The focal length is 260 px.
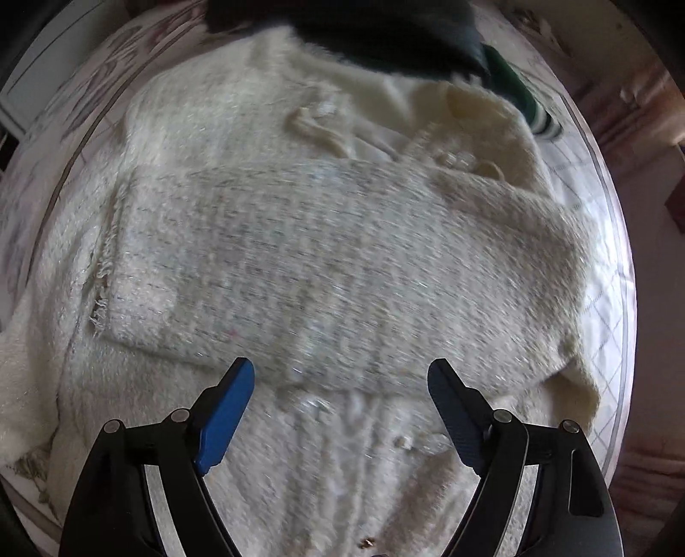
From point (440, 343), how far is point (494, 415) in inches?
3.87

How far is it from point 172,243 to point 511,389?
0.278 m

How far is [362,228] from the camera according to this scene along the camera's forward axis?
0.171 m

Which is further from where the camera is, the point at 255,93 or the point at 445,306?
the point at 255,93

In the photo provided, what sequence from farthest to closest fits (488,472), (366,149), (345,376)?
(366,149), (345,376), (488,472)

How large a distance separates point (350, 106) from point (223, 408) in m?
0.283

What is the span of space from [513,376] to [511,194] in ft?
0.450

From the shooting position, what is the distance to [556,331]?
0.157m

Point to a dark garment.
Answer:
(384, 34)

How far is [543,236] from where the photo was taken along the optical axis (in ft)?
0.542

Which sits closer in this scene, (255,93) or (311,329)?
(311,329)

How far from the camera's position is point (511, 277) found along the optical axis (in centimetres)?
16.8

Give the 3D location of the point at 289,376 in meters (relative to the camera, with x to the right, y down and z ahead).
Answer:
(-0.030, 0.054, 0.160)

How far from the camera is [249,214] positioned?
0.557 feet

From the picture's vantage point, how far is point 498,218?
0.171 m

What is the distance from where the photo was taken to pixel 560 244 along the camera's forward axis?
161 millimetres

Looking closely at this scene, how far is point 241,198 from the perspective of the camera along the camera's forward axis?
0.170m

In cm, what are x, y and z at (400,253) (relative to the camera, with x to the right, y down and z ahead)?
(4.2, -2.5, 17.0)
